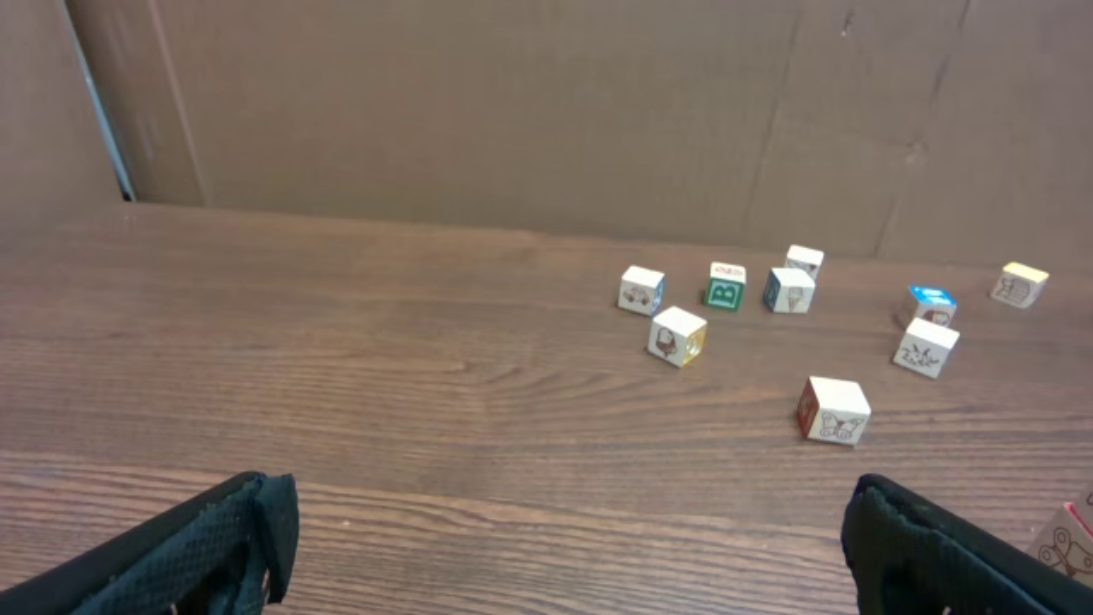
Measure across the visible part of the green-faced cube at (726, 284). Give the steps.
Actual size ≈ 3.8 cm
Endpoints: (723, 308), (730, 265)
Size in pixels = sqrt((730 - 723)^2 + (308 - 265)^2) = 44 px
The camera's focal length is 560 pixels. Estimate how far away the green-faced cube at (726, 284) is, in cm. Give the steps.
Distance = focal length * actual size / size in pixels = 560 * 3.8 / 44 = 48.4 cm
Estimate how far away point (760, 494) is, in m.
0.305
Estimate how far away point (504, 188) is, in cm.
60.8
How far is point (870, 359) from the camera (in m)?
0.428
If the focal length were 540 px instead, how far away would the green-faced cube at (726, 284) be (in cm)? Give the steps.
Distance = focal length * actual size / size in pixels = 540 * 3.8 / 44 = 46.6 cm
